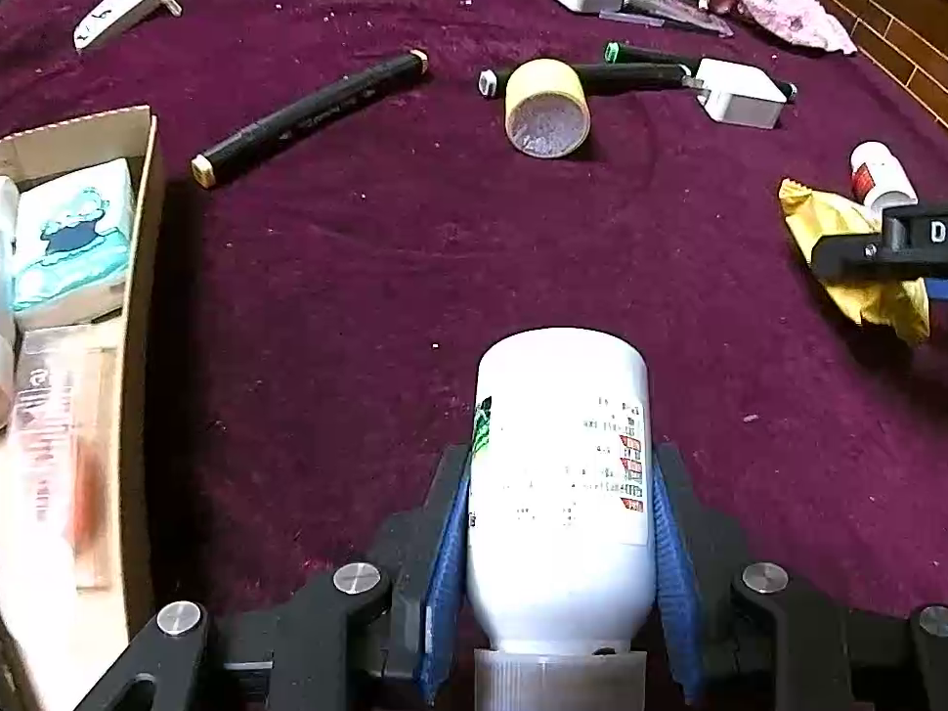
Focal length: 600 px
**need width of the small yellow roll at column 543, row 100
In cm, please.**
About 3.8 cm, judging by the image.

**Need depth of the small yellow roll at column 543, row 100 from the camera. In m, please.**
0.264 m.

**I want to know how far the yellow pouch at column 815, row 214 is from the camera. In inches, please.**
About 9.7 in.

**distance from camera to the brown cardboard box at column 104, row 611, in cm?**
Around 11.4 cm.

